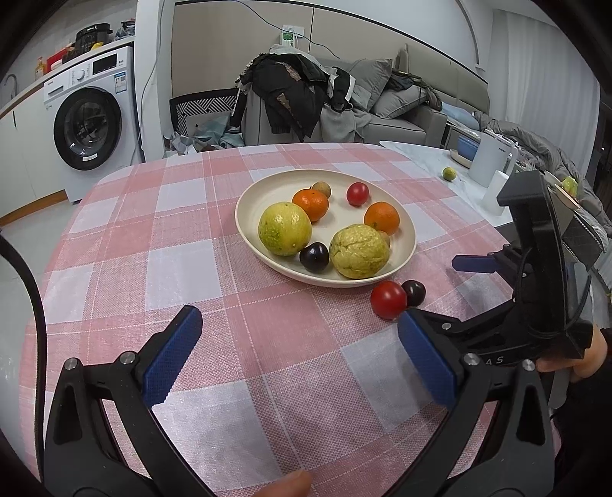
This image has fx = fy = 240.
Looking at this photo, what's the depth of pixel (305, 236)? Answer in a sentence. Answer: From the viewpoint of this photo, pixel (305, 236) is 0.201 meters away.
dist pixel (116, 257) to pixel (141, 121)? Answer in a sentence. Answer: The direct distance between pixel (116, 257) and pixel (141, 121) works out to 1.151 meters.
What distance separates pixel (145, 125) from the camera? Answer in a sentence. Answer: The depth at pixel (145, 125) is 0.939 meters.
